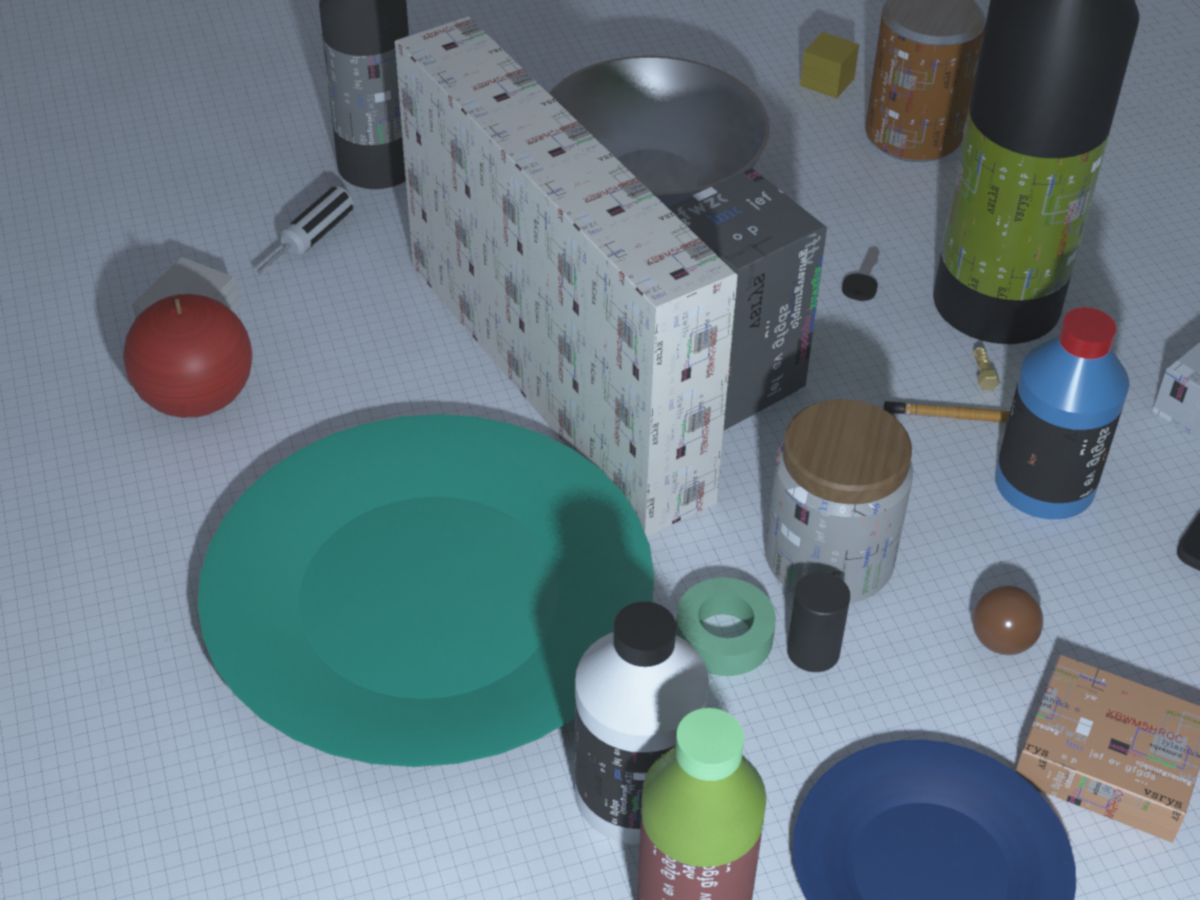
(1) Need to know the nearer one: the cylinder @ <818, 621> or the bowl @ <669, 120>.
Solution: The cylinder.
(2) camera to the ball @ <1007, 620> distance pls
Solution: Approx. 100.7 centimetres.
(3) depth from camera for the point at <124, 493>
Solution: Approx. 111.1 centimetres.
